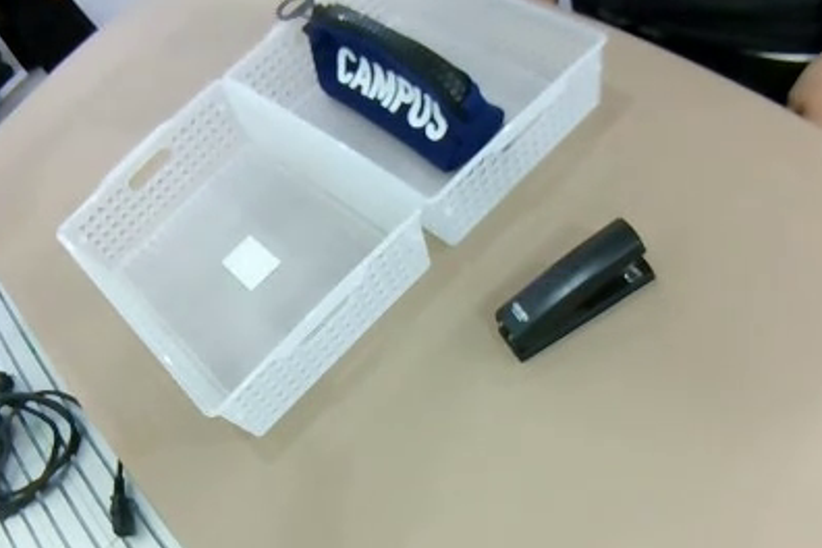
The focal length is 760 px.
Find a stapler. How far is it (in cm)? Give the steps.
Pixel: (576, 289)
Opposite edges: (503, 336), (643, 243)
Span in the image = sqrt((643 - 503)^2 + (336 - 243)^2) = 168 px
True span ≈ 11.6 cm
Distance from the camera = focal length * true span / span in the image = 760 * 11.6 / 168 = 52.5 cm
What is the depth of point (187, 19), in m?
0.876
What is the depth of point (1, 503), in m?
0.787
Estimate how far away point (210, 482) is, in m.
0.566
